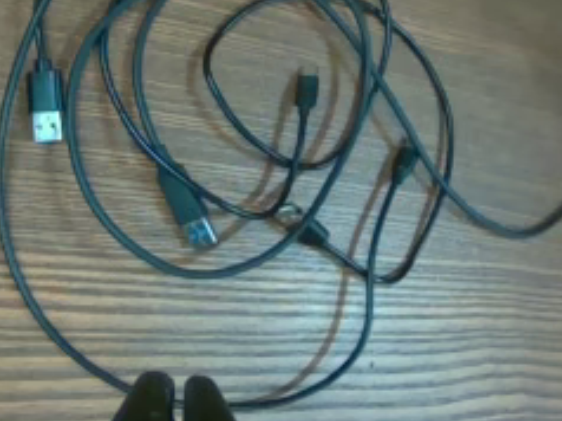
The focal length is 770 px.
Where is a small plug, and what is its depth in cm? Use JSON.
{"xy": [46, 81], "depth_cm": 32.1}
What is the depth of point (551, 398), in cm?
43.9
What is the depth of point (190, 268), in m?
0.347
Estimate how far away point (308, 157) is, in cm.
38.3
